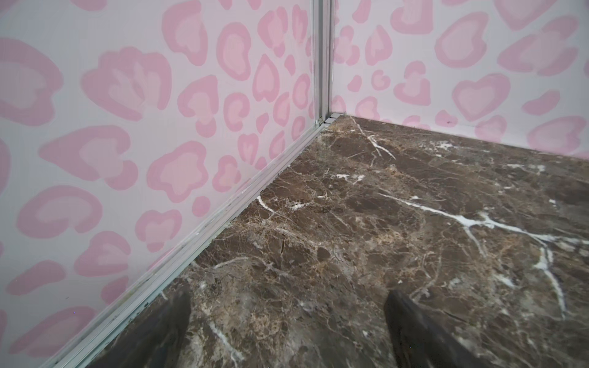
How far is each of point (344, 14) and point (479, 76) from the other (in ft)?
0.869

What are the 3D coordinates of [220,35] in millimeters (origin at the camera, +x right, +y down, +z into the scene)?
(-93, -193, 288)

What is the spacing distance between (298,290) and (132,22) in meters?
0.311

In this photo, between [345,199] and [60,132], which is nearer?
[60,132]

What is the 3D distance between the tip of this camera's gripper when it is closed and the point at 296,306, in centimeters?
12.7

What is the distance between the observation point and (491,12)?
0.303 meters

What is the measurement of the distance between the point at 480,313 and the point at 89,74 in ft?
1.371

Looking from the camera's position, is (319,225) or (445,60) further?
(445,60)

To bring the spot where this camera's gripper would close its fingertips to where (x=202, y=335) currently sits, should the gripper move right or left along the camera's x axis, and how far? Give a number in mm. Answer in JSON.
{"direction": "left", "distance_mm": 79}

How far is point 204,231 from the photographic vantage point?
1.133ft

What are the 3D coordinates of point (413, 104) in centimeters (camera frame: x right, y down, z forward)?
(26.0, -15.2, 42.4)

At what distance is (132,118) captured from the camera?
0.776 ft

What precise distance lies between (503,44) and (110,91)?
53.3cm

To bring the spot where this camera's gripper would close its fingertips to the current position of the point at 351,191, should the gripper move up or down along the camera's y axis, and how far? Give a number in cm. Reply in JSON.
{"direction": "up", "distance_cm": 4.0}

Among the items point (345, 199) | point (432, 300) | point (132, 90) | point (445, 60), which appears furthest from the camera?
point (445, 60)

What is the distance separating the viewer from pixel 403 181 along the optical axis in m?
0.310

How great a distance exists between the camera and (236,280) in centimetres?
23.0

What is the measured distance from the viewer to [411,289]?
202 mm

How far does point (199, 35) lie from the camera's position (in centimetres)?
26.7

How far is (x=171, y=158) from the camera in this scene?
28.5cm

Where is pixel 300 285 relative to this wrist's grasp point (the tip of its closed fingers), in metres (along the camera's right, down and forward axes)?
(0.015, 0.050, 0.124)

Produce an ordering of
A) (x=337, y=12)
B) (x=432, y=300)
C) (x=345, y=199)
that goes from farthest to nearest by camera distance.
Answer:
(x=337, y=12) > (x=345, y=199) > (x=432, y=300)

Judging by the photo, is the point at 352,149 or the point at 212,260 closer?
the point at 212,260

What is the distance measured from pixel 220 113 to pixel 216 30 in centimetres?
10.3

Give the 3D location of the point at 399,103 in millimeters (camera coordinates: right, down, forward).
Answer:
(241, -159, 439)

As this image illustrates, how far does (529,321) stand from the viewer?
17.4 cm

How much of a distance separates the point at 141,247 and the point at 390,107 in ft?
1.706
